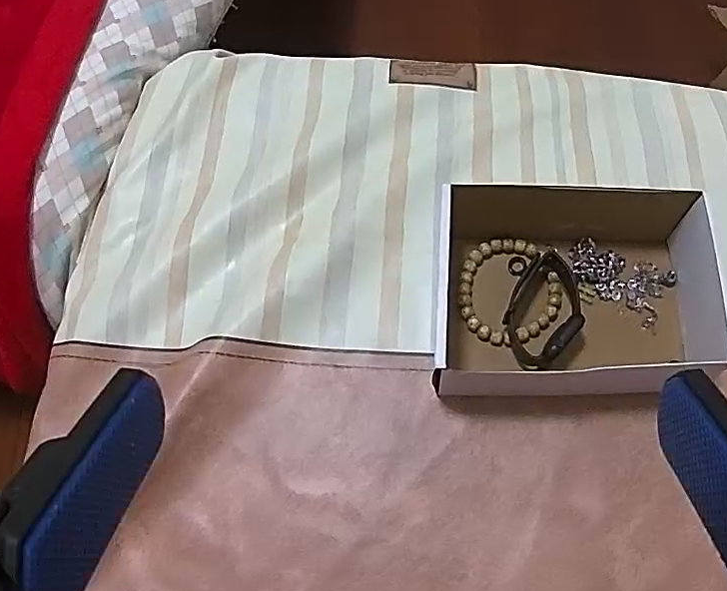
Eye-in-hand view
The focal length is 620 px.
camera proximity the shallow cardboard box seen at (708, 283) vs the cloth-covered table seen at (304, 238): the shallow cardboard box
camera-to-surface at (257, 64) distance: 0.52 m
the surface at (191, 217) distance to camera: 0.46 m
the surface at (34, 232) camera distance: 0.44 m
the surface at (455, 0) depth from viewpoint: 1.14 m
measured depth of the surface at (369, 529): 0.37 m
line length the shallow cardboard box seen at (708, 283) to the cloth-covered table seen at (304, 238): 0.28 m
